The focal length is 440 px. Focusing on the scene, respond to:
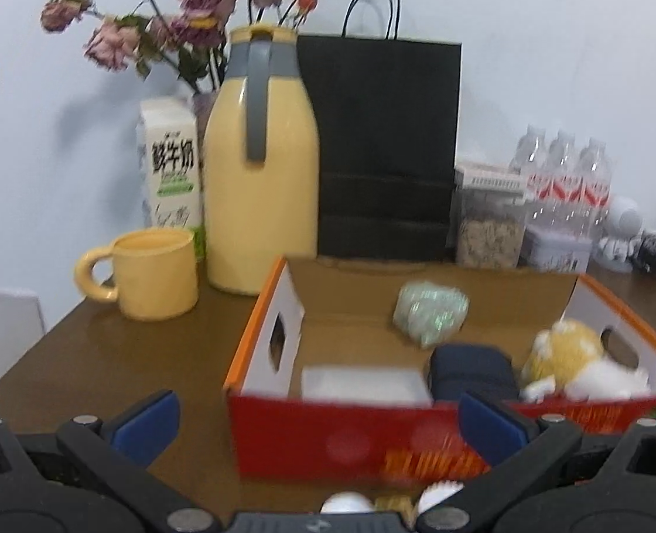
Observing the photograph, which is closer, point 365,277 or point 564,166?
point 365,277

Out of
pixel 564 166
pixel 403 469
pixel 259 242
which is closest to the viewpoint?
pixel 403 469

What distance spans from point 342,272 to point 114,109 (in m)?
0.555

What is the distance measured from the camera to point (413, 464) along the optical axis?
0.234 m

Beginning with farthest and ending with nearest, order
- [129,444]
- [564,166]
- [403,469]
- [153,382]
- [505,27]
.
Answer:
[564,166]
[505,27]
[153,382]
[403,469]
[129,444]

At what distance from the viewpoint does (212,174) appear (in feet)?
1.571

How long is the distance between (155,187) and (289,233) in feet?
0.668

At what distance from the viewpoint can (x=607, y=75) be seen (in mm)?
627

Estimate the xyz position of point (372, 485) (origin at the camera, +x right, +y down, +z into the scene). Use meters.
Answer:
(0.028, 0.133, 0.242)

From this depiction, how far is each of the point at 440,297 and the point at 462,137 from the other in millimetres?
404

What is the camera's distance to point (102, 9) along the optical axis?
2.030ft

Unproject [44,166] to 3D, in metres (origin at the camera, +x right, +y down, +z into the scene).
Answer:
(-0.561, -0.207, 0.724)

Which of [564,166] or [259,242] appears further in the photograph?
[564,166]

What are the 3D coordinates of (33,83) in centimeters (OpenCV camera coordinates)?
(-57.8, -37.0, 66.5)

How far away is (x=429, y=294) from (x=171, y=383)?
0.792ft

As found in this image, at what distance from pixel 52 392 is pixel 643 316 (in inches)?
27.74

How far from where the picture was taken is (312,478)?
242 millimetres

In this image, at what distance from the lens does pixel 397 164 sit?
1.961 feet

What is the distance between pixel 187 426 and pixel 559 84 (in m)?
0.757

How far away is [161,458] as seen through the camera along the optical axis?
0.844 feet

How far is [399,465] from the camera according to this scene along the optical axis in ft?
0.769

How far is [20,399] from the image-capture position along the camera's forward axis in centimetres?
29.0
